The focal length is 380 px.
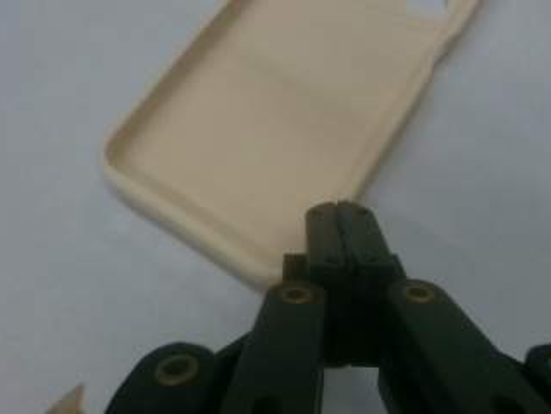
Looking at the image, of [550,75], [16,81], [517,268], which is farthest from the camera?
[16,81]

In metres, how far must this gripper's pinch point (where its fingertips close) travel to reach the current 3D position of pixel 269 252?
0.022

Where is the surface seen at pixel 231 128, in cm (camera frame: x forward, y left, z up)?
(12.3, 1.4, 2.6)

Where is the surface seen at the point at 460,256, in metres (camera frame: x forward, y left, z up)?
(0.110, -0.056, -0.015)

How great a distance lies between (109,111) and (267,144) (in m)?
0.068

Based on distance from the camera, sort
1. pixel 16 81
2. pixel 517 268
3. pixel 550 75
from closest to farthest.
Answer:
pixel 517 268
pixel 550 75
pixel 16 81

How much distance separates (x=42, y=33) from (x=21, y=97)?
3.2cm

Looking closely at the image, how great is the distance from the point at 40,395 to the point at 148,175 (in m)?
0.072

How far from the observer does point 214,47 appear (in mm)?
147

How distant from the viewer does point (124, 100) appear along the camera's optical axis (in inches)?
5.77

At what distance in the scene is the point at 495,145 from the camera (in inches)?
4.74

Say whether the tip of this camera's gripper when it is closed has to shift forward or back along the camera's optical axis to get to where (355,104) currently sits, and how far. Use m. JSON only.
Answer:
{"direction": "forward", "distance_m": 0.021}

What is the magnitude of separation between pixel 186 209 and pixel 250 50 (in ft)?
0.233

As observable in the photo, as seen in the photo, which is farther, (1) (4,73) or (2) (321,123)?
(1) (4,73)

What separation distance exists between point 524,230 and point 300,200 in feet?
0.229

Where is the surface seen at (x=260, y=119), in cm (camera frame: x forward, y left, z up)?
(12.7, 0.5, 2.9)

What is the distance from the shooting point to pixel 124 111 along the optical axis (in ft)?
0.446

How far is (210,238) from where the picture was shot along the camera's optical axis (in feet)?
0.347

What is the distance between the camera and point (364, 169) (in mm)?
121

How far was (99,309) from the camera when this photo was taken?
120 mm

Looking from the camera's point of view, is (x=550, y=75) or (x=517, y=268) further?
(x=550, y=75)

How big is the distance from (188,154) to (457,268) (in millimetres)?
90

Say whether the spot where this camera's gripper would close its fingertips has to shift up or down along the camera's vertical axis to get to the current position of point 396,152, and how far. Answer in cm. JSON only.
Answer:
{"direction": "up", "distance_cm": 2.5}

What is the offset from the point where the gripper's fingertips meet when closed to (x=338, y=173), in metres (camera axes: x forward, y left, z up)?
(0.001, -0.002, 0.017)

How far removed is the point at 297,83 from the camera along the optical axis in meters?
0.138

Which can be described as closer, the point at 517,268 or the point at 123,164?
the point at 517,268

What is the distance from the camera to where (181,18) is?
0.157 metres
